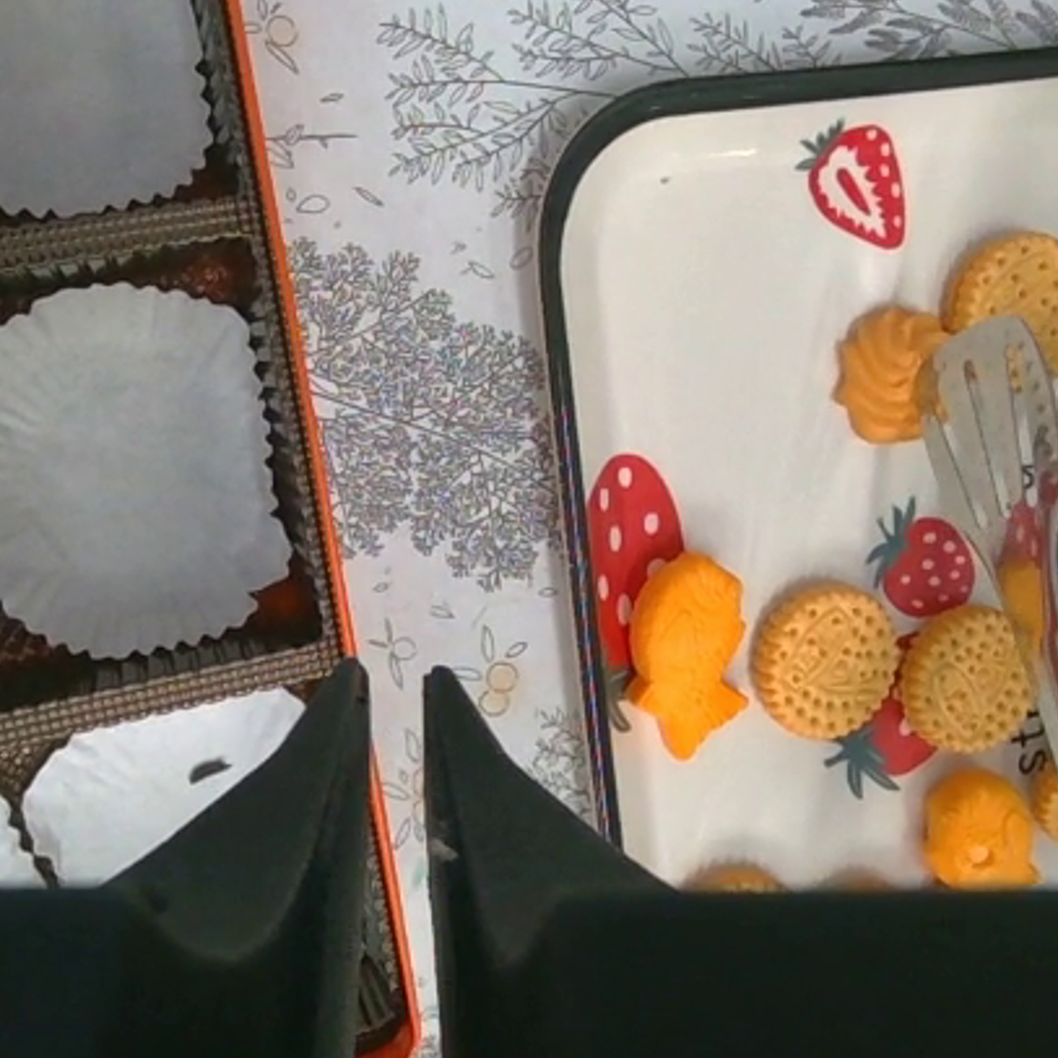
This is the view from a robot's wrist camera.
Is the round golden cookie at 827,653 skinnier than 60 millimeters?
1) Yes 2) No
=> 1
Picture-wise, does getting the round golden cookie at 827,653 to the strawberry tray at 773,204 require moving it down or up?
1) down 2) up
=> 2
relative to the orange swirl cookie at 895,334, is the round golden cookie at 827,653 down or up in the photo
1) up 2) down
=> 2
